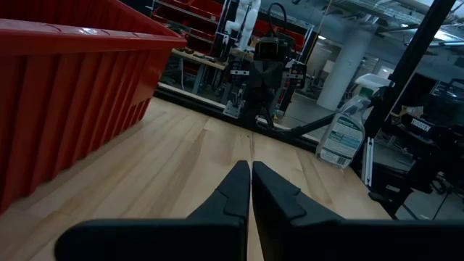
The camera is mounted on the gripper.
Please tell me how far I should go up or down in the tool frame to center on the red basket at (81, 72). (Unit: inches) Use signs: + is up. 1.3
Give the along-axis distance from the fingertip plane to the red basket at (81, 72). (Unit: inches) 6.1
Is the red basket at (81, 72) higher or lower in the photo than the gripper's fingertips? higher
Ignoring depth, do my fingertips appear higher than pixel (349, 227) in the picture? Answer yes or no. yes
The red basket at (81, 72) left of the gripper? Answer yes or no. yes
